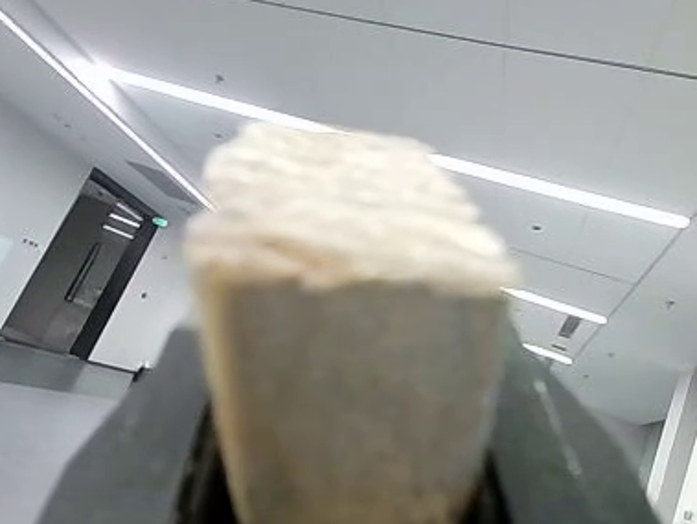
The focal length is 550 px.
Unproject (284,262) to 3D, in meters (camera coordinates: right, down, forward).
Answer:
(-0.006, 0.000, 0.052)

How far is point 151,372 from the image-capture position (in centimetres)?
6.4

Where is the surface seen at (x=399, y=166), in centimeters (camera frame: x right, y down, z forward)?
(0.6, -1.2, 6.9)

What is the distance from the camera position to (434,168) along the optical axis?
0.234 ft

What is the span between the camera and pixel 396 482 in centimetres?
5.7

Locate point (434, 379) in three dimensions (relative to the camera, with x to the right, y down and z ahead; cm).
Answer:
(0.8, 1.2, 5.5)

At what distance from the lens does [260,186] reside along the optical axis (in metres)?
0.061

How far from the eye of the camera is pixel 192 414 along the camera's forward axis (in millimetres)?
59

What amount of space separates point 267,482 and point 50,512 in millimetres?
21

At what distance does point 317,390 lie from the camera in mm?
55

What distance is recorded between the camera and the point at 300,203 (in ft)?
0.195

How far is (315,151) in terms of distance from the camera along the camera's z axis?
70mm

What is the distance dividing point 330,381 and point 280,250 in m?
0.014

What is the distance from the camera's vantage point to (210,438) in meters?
0.057

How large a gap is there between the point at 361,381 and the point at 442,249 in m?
0.015
